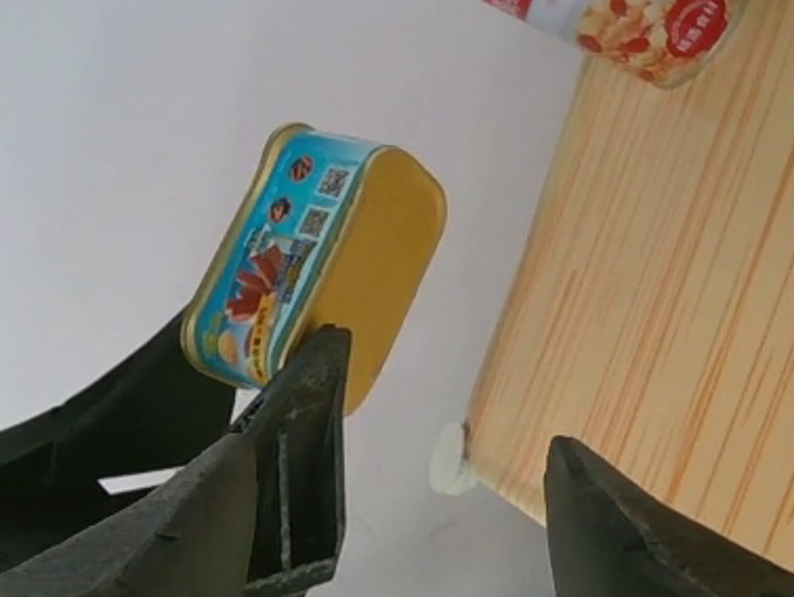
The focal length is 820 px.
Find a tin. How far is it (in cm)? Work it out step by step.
Position in the image: (330, 240)
Edges: (264, 383), (374, 143)
Size in pixels = √((374 − 264)² + (383 − 143)²) = 264 px
True size ≈ 8.7 cm
Depth = focal length × true size / size in pixels = 820 × 8.7 / 264 = 27.0 cm
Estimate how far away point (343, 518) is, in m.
0.282
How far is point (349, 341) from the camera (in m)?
0.271
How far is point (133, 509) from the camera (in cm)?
10.3
